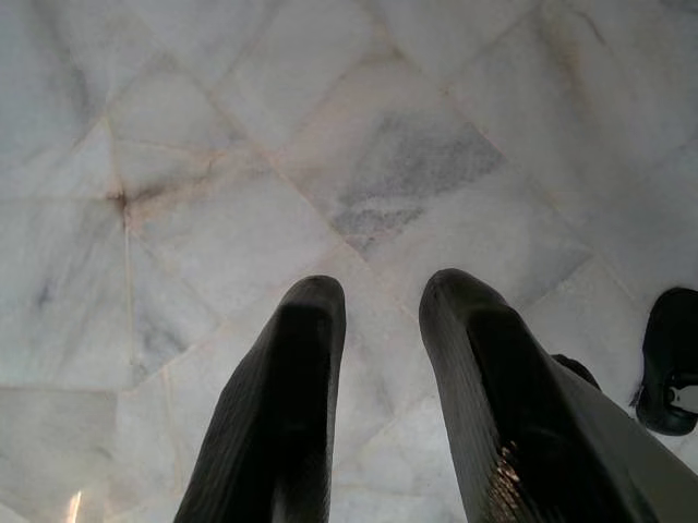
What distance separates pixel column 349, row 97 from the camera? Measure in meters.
0.661 m
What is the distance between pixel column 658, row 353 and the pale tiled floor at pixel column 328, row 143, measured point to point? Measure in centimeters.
55.0 cm
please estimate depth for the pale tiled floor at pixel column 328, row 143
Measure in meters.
0.667 m
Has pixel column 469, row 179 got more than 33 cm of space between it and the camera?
yep
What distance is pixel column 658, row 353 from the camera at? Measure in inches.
23.9 in
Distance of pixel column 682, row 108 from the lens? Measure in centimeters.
59.8 cm
